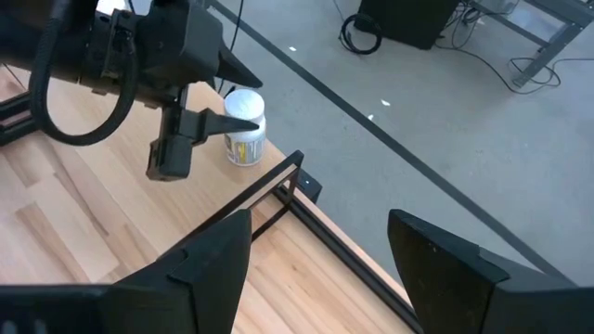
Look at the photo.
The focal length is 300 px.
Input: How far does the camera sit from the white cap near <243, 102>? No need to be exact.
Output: 13 inches
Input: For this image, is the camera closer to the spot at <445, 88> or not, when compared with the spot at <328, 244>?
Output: no
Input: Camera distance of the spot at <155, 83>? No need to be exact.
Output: 9 inches
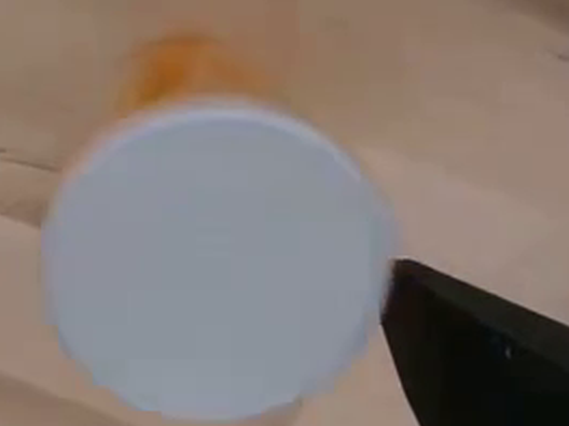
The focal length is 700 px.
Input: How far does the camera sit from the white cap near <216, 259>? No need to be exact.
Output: 3 inches
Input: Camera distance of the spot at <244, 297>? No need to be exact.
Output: 4 inches
